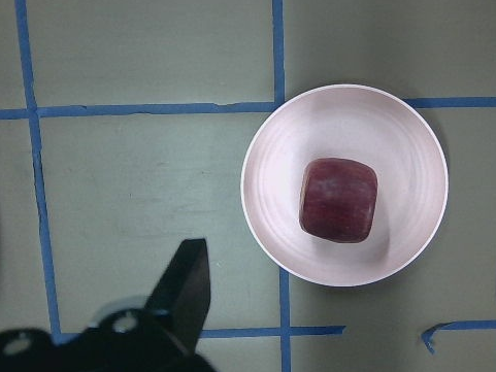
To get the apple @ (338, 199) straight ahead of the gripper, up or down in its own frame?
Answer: Down.
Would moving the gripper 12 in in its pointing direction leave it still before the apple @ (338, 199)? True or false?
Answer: False.
